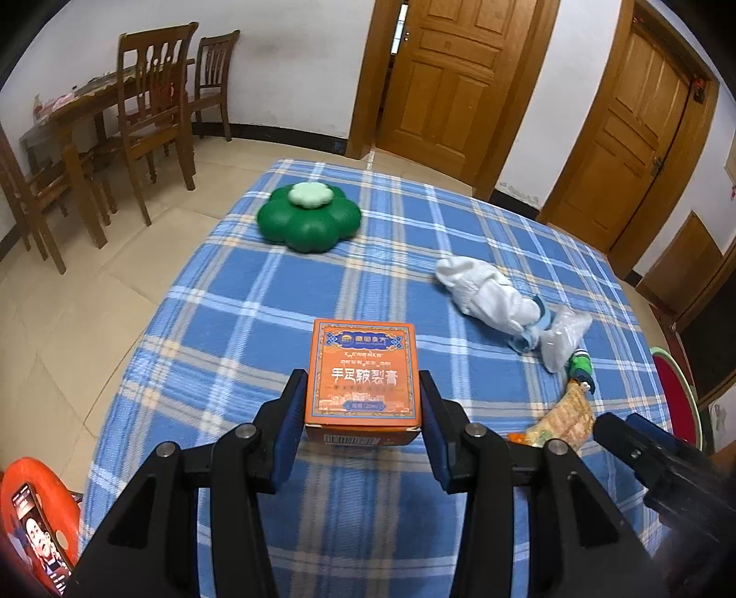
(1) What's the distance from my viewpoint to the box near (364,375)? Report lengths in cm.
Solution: 10.7 centimeters
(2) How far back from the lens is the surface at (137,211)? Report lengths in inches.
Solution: 42.7 inches
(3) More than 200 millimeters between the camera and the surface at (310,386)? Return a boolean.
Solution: False
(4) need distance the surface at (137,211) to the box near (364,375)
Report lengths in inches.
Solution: 64.6 inches
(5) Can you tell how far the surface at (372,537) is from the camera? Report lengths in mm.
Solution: 111 millimeters
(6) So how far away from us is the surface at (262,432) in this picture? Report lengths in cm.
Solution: 7.6 centimeters
